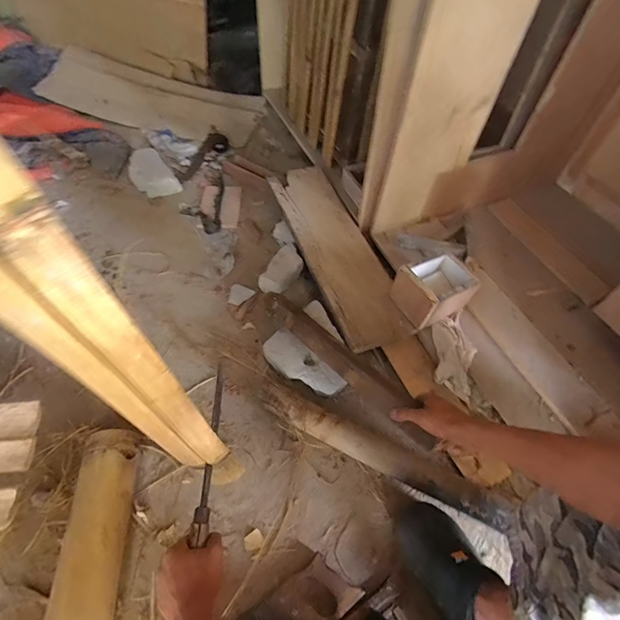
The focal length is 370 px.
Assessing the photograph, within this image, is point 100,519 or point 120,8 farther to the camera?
point 120,8

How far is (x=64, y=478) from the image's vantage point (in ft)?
2.381

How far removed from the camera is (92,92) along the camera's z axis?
1.439m

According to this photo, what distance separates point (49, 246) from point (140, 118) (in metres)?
1.542

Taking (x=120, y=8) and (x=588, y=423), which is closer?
(x=588, y=423)

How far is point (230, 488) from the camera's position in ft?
2.404

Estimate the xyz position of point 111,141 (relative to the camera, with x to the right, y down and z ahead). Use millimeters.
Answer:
(-750, -636, 1384)

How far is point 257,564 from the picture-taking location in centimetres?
65.3

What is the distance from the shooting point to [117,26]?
1760 mm

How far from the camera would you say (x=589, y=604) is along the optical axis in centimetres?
44.8

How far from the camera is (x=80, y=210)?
1.158 metres

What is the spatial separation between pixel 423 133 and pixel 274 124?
31.89 inches

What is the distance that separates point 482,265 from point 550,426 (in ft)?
1.436

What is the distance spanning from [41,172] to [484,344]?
1528mm

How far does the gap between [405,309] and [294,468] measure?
1.478 feet

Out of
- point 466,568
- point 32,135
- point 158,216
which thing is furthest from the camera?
point 32,135

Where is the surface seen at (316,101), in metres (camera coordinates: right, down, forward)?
(0.020, -0.675, 1.184)

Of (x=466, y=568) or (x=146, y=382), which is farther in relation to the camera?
(x=466, y=568)

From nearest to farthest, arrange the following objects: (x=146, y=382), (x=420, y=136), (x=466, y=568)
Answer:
(x=146, y=382), (x=466, y=568), (x=420, y=136)

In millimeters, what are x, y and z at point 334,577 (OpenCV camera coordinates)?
(43, 468, 639)

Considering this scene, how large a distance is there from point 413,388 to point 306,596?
0.462 m

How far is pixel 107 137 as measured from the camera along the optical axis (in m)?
1.396

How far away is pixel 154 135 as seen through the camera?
4.602ft
